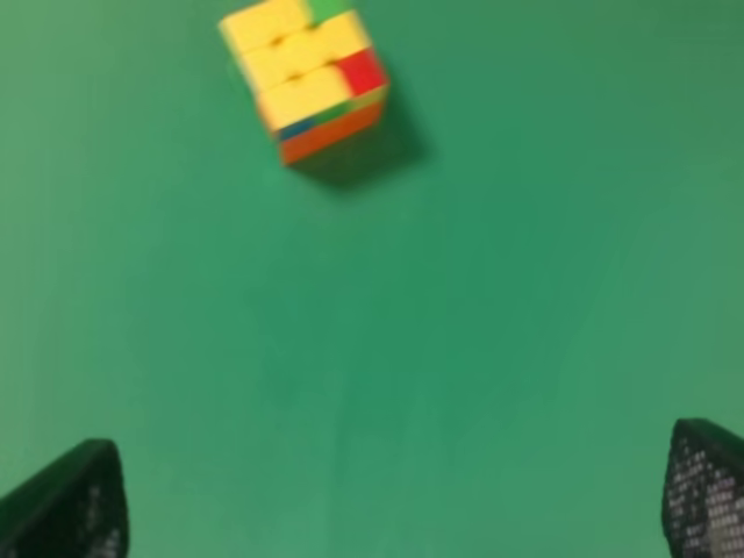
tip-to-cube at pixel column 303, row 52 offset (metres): left by 0.03, up by 0.05, forward by 0.23
